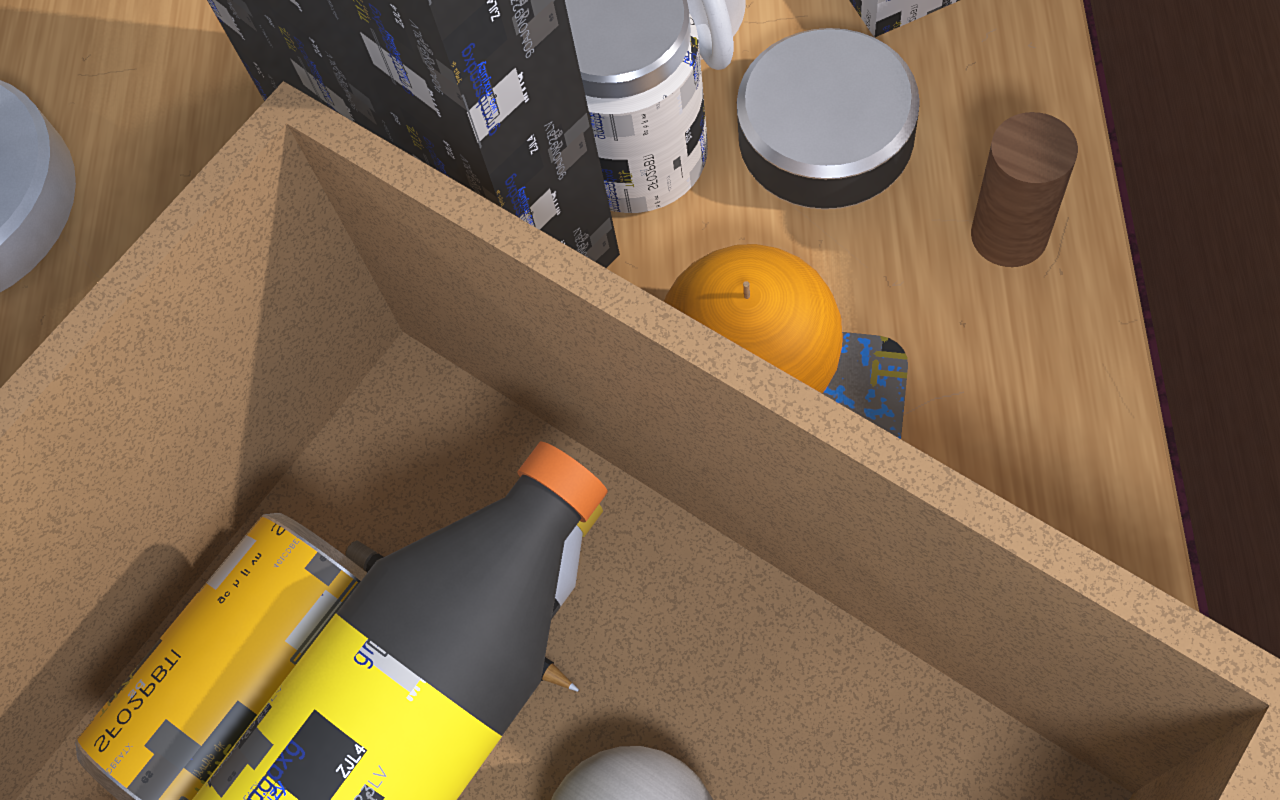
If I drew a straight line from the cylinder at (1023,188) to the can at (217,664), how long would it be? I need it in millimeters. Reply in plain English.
370 mm or so.

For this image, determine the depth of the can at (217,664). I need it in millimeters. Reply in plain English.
I'd say 481 mm.

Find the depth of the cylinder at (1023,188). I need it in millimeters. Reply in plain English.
Roughly 581 mm from the viewpoint.

